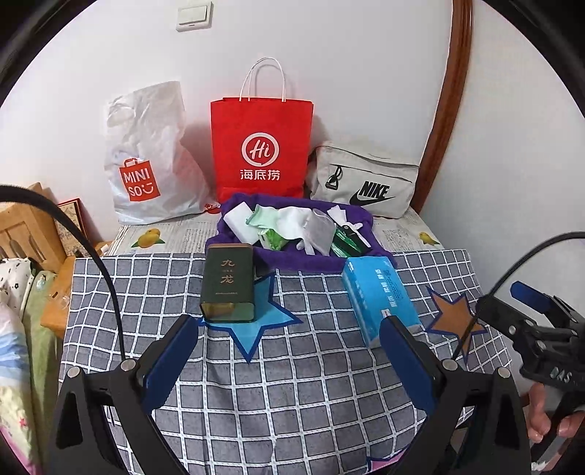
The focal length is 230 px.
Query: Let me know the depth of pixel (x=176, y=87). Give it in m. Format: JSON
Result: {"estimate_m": 0.319}
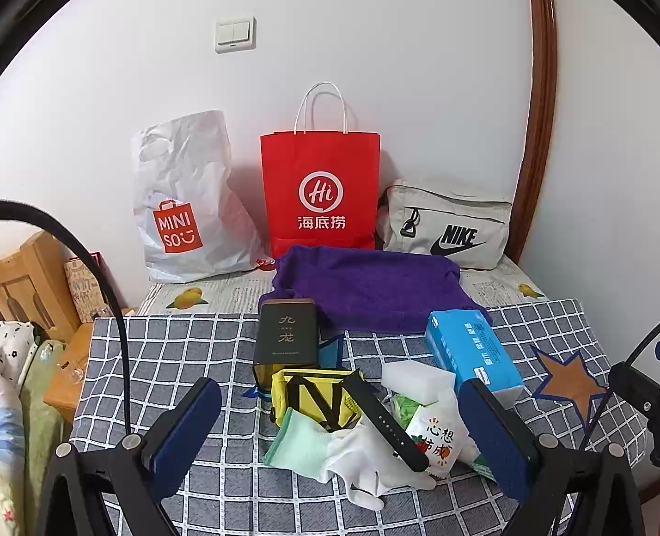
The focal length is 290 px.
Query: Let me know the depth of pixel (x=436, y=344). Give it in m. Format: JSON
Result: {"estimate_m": 0.374}
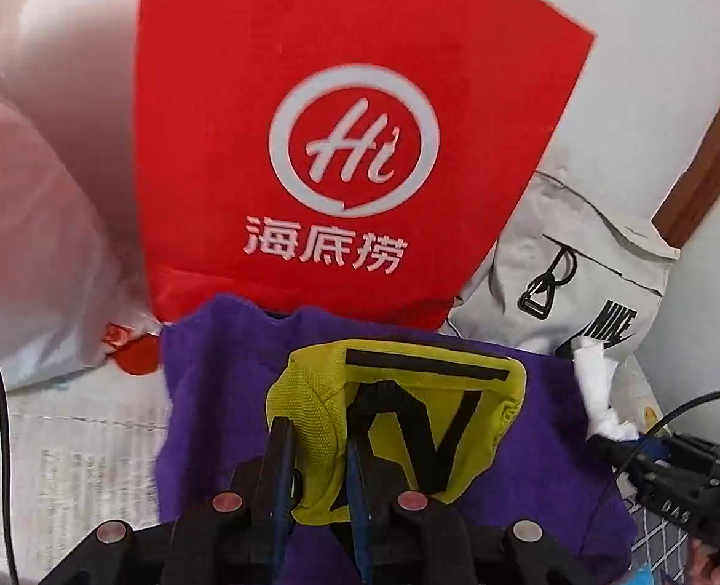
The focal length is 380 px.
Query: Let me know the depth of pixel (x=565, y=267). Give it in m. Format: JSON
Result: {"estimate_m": 0.288}
